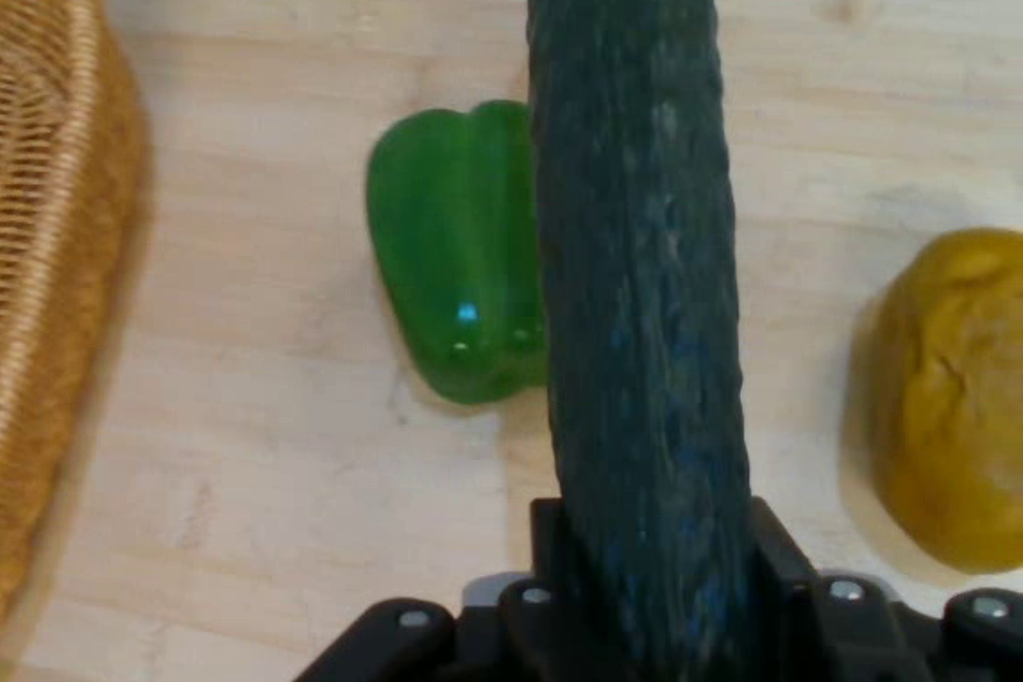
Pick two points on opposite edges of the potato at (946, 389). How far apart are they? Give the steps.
Actual size ≈ 8.7 cm
Edge pixels: (946, 237), (946, 561)
Apparent size = 561 − 237 = 324 px
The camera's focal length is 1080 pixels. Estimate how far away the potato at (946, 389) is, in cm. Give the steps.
Depth = focal length × actual size / apparent size = 1080 × 8.7 / 324 = 29.0 cm
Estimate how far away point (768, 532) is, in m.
0.15
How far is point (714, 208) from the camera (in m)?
0.15
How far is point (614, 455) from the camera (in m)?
0.15
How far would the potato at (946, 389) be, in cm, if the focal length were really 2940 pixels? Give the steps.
Depth = focal length × actual size / apparent size = 2940 × 8.7 / 324 = 78.9 cm
